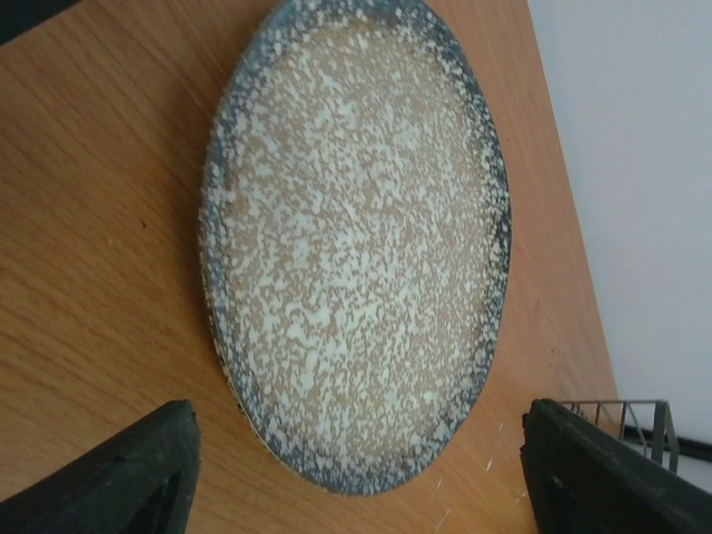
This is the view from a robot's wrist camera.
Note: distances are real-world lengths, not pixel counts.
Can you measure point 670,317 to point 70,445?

80.4 cm

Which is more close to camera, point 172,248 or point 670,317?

Point 172,248

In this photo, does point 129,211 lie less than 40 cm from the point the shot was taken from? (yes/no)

Yes

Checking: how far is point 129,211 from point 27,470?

8.5 cm

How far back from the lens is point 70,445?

13.7 cm

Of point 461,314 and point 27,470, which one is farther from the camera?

Point 461,314

